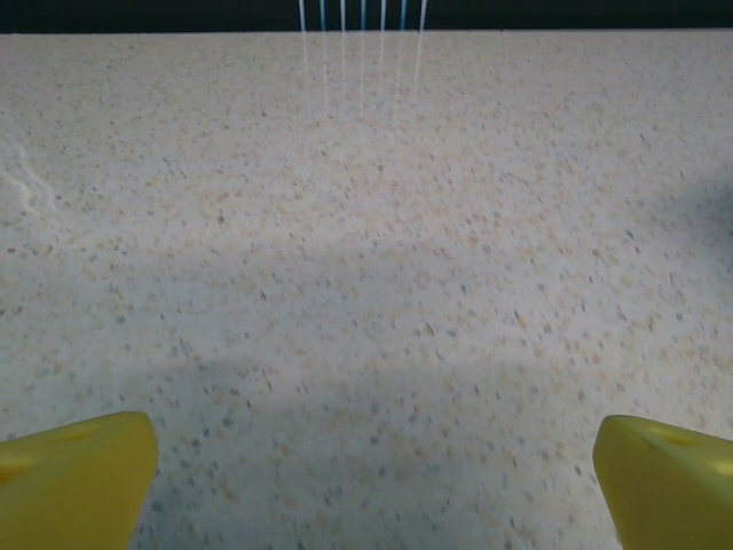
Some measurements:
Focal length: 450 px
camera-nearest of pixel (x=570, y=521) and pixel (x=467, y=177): Pixel (x=570, y=521)
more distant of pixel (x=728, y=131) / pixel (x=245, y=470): Pixel (x=728, y=131)
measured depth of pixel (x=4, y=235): 22 cm
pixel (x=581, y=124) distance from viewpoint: 30 cm
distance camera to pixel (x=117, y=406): 16 cm
